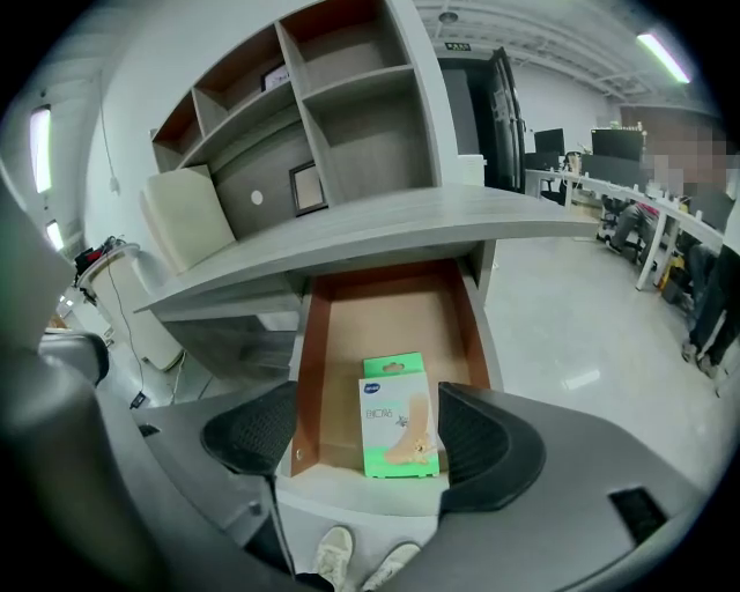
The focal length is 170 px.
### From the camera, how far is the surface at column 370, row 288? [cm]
25.8

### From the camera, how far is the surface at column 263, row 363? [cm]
63.1

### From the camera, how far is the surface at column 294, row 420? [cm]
7.6

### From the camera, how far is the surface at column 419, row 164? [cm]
39.4

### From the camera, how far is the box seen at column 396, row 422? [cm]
14.6

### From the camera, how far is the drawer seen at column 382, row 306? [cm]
23.7

